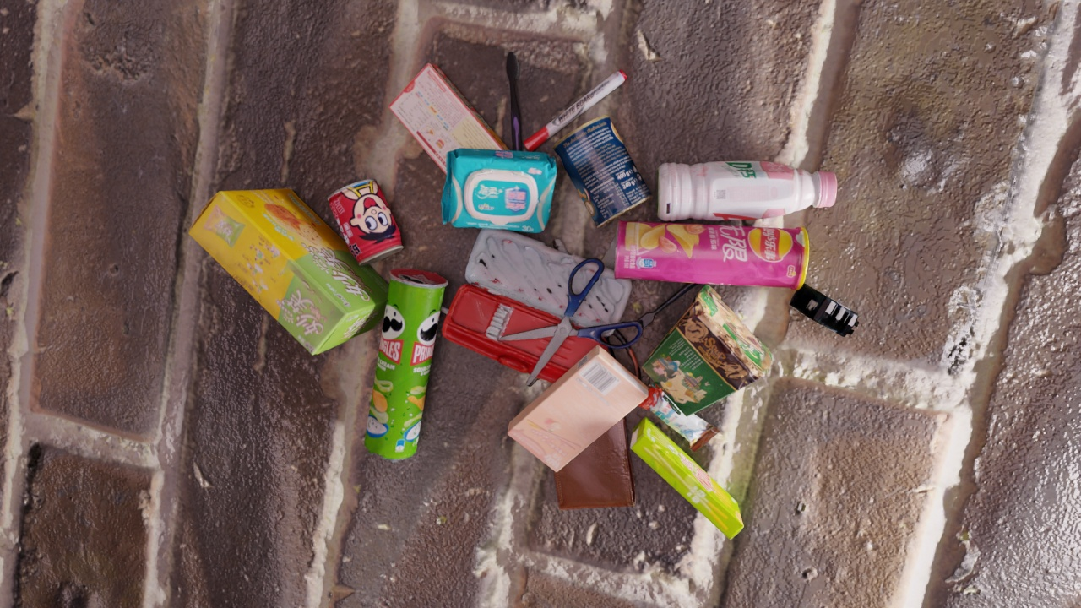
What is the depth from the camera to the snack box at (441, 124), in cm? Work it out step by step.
Opposite edges: (428, 63), (503, 149)
Physical size across the view ≈ 14.1 cm
Size in the image = sqrt((503 - 428)^2 + (149 - 63)^2) = 114 px
Focal length ≈ 770 px
Depth = focal length * physical size / size in the image = 770 * 14.1 / 114 = 95.2 cm
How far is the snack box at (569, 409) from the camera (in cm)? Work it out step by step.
Opposite edges: (529, 452), (625, 368)
Physical size across the view ≈ 15.2 cm
Size in the image = sqrt((625 - 529)^2 + (452 - 368)^2) = 128 px
Depth = focal length * physical size / size in the image = 770 * 15.2 / 128 = 91.4 cm
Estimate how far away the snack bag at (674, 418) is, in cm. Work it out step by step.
Opposite edges: (648, 390), (713, 436)
Physical size across the view ≈ 9.8 cm
Size in the image = sqrt((713 - 648)^2 + (436 - 390)^2) = 80 px
Depth = focal length * physical size / size in the image = 770 * 9.8 / 80 = 94.3 cm
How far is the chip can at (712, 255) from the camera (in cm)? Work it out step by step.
Opposite edges: (615, 250), (809, 258)
Physical size across the view ≈ 22.2 cm
Size in the image = sqrt((809 - 615)^2 + (258 - 250)^2) = 194 px
Depth = focal length * physical size / size in the image = 770 * 22.2 / 194 = 88.1 cm
